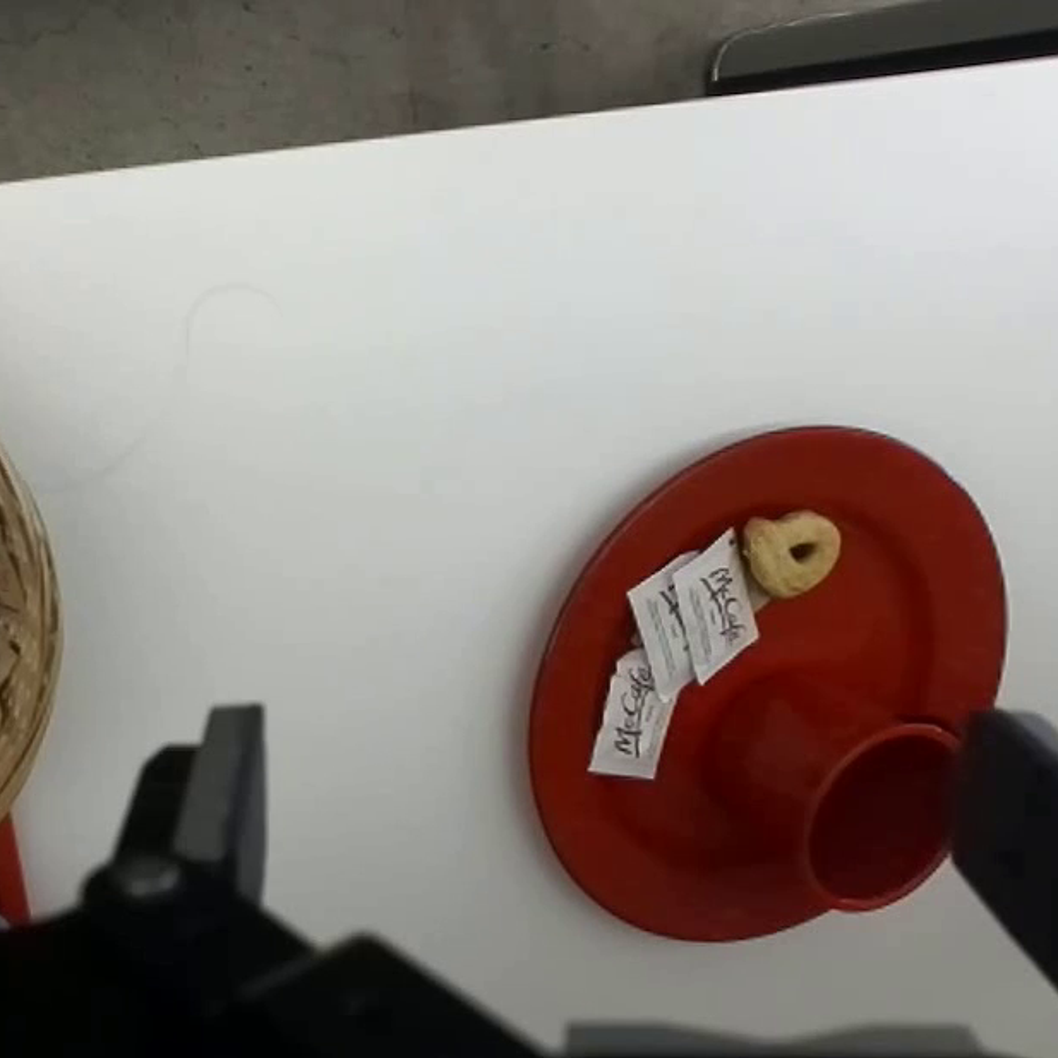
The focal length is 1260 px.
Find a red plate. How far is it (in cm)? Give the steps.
Position in the image: (894, 631)
Edges: (582, 885), (930, 461)
Apparent size = √((930 - 582)² + (885 - 461)²) = 549 px
Physical size ≈ 26.0 cm
Depth = focal length × physical size / apparent size = 1260 × 26.0 / 549 = 59.7 cm
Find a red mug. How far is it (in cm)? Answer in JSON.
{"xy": [834, 769], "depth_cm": 54.8}
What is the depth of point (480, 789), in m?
0.593
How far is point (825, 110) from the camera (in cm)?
54.4
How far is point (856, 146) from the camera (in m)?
0.553
